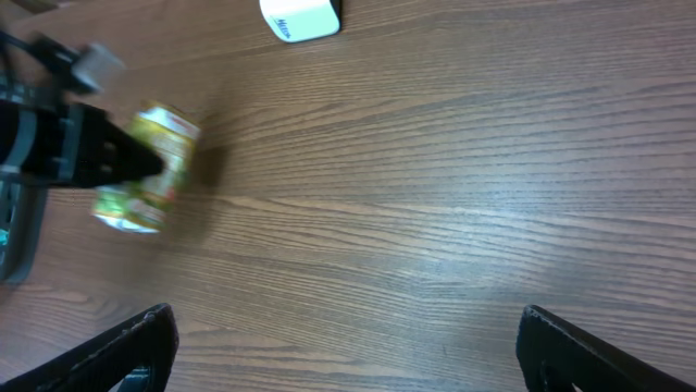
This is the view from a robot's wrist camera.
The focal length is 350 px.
Tell me the along-axis distance from the gripper's tips to the white barcode scanner located at x=300, y=20. Answer in centimetres. Format: JSON
Answer: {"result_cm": 40.3}
Determine the left-right offset of the white barcode scanner located at x=300, y=20 from the fingertips. Answer in centimetres. Format: JSON Count right as positive.
Answer: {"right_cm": -5.6}
